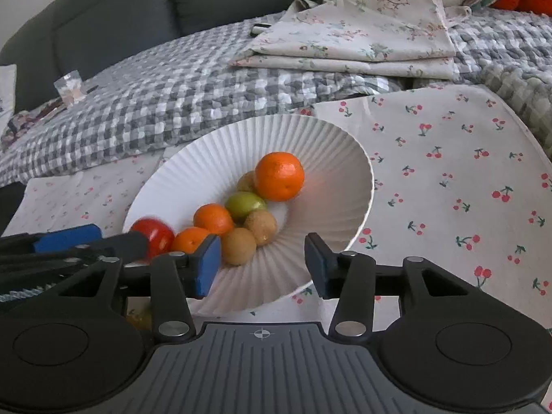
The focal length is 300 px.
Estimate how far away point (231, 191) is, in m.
0.289
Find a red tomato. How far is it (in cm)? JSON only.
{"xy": [160, 235], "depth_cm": 20.0}
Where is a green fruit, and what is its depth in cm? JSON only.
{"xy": [241, 203], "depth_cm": 24.3}
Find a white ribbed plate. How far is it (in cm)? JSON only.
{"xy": [333, 201], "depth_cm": 22.0}
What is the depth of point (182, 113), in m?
0.406
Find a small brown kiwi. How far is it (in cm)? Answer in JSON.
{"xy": [261, 223], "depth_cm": 22.4}
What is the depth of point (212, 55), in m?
0.515
